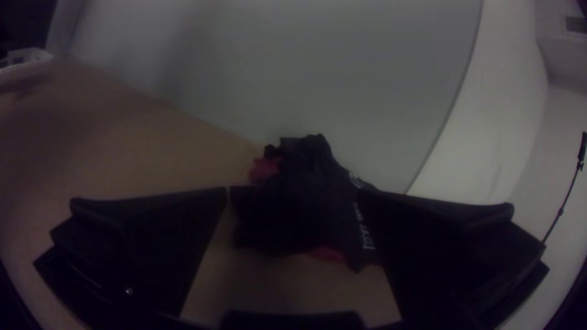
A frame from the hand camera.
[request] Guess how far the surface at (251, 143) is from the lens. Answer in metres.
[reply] 0.562 metres
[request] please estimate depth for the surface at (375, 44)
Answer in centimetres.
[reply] 59.0 centimetres
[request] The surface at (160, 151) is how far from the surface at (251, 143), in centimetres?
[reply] 26.6 centimetres
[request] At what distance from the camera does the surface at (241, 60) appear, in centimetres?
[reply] 60.4 centimetres
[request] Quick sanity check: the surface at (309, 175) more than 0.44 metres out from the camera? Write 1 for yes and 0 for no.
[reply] 0
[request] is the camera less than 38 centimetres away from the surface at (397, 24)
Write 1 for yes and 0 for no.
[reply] 0
